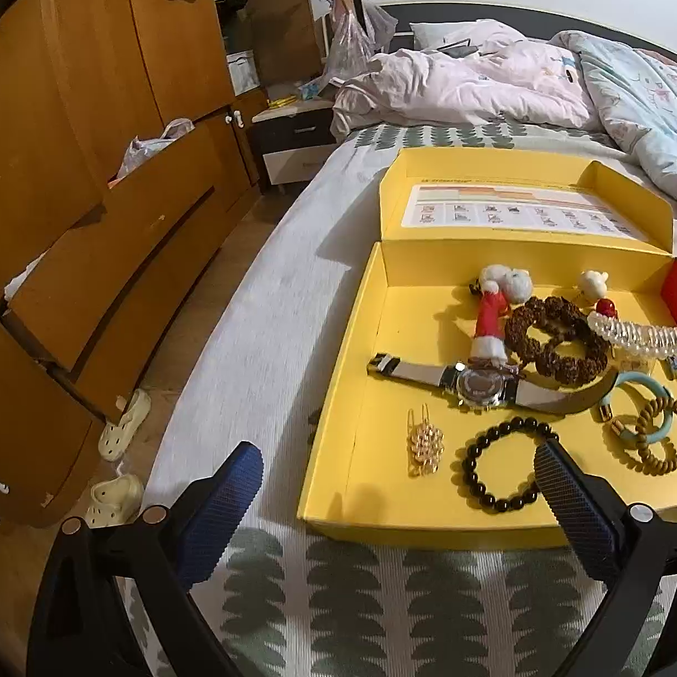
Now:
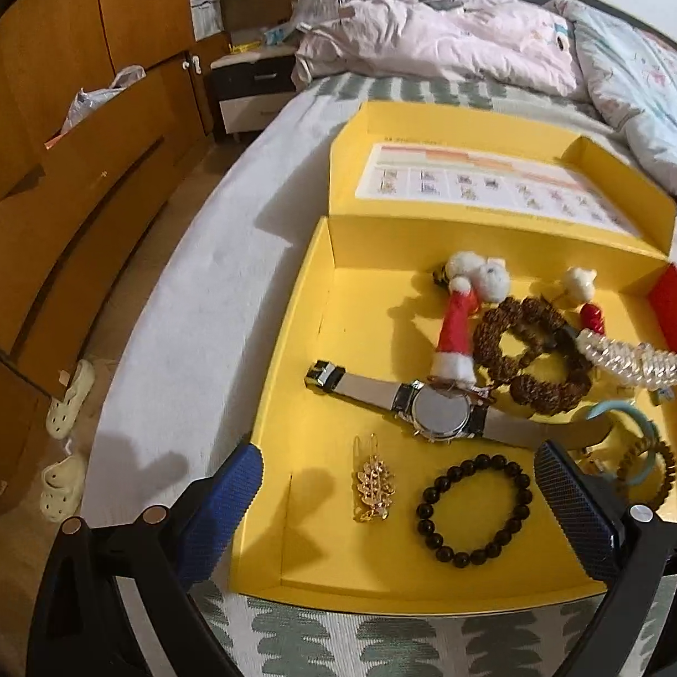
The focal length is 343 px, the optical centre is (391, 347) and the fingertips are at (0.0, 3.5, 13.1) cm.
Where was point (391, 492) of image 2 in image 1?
[440, 450]
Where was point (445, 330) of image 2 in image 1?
[480, 321]
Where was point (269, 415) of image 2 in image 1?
[337, 395]
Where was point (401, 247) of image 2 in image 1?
[441, 265]
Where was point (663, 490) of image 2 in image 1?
out of view
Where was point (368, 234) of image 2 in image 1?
[414, 254]
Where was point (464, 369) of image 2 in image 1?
[496, 348]
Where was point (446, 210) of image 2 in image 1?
[476, 232]
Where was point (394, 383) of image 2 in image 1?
[441, 366]
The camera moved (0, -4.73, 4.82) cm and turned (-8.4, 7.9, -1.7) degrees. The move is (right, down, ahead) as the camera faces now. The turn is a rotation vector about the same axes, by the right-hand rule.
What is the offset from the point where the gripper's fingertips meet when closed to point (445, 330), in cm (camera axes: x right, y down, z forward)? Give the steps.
Same point in image 1: (480, 321)
Lens distortion: small
With the camera's turn undone = (480, 321) rotated by (8.4, -7.9, 1.7) degrees = (434, 273)
Disparity in y = 273 - 330 = -57 px
Pixels from centre = 273 - 347 = -74 px
Depth = (focal length * move down - pixels from centre * move ahead) / disparity = (343 * (-4.73) - (-74) * 4.82) / (-57) = (-1622.39 - (-356.68)) / (-57) = -1265.71 / (-57) = 22.2 cm
Right of the camera = (x - centre x) * depth / focal length = (445 - 391) * 22.2 / 343 = 3.5 cm
Down from the camera = (y - centre y) * depth / focal length = (330 - 347) * 22.2 / 343 = -1.1 cm
From the fingertips = (right, down, depth) - fingertips = (3.5, -1.1, 22.2) - (0.0, 3.5, 13.1) = (3.5, -4.6, 9.1) cm
If I closed now, would that point be between the fingertips? no
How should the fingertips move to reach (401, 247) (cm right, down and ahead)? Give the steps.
Same point in image 1: (441, 265)
Lens distortion: small
With the camera's turn undone = (441, 265) rotated by (8.4, -7.9, 1.7) degrees = (398, 212)
Disparity in y = 212 - 247 = -35 px
Pixels from centre = 212 - 347 = -135 px
Depth = (focal length * move down - pixels from centre * move ahead) / disparity = (343 * (-4.73) - (-135) * 4.82) / (-35) = (-1622.39 - (-650.7)) / (-35) = -971.69 / (-35) = 27.8 cm
Right of the camera ≈ 0.8 cm
Down from the camera ≈ -8.3 cm
From the fingertips = (right, down, depth) - fingertips = (0.8, -8.3, 27.8) - (0.0, 3.5, 13.1) = (0.8, -11.8, 14.7) cm
If I closed now, would that point be between the fingertips? no
